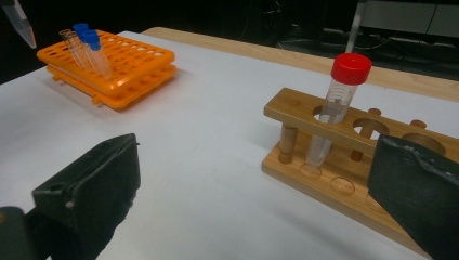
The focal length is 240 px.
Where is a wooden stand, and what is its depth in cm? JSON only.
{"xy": [335, 185], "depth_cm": 20.9}
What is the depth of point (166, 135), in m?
0.299
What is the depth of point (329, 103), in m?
0.161
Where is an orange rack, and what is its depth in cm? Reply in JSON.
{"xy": [142, 67], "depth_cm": 34.2}
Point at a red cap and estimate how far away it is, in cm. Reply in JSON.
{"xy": [351, 67], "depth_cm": 13.5}
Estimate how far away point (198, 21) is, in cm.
156.1
